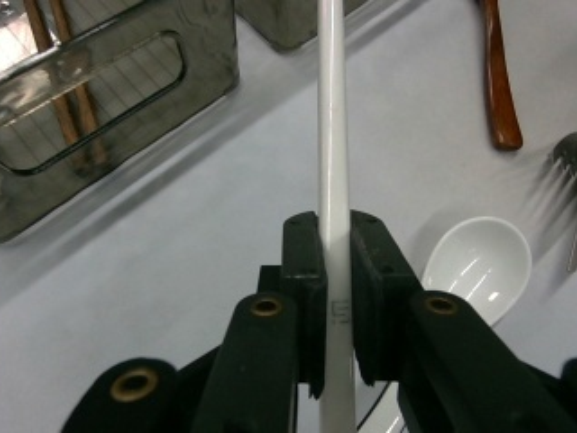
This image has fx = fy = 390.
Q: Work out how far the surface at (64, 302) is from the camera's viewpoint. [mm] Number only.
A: 177
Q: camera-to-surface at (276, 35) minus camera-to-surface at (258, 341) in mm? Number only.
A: 156
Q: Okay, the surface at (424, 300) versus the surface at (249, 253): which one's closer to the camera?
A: surface at (424, 300)
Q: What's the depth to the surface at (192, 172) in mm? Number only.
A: 201
